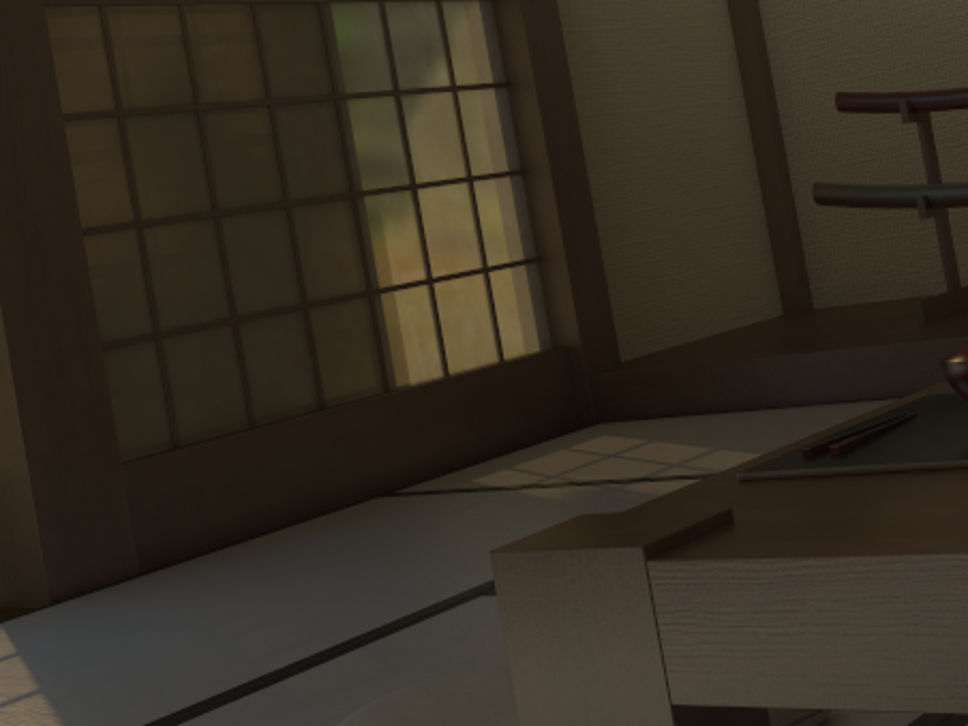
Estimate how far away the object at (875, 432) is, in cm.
166.0
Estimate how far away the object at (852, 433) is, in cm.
167.2
